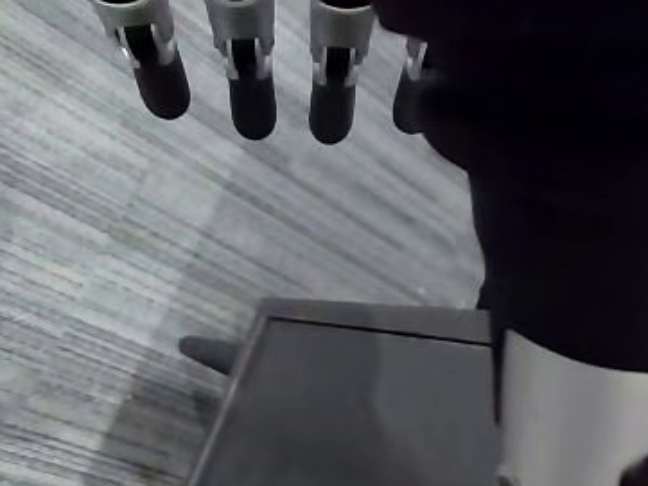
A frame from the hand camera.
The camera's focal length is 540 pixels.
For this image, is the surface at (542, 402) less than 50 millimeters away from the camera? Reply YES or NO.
NO.
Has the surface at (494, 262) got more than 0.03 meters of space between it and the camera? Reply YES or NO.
YES.
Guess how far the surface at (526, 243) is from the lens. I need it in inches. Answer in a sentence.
From the lens, the surface at (526, 243) is about 2.6 inches away.
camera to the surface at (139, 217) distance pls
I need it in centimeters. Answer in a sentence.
Along the camera's viewing axis, the surface at (139, 217) is 60.2 centimeters out.
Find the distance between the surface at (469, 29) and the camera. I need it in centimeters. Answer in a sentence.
The depth of the surface at (469, 29) is 5.2 centimeters.
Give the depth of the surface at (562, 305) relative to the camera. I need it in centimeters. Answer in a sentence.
The surface at (562, 305) sits 6.9 centimeters from the camera.
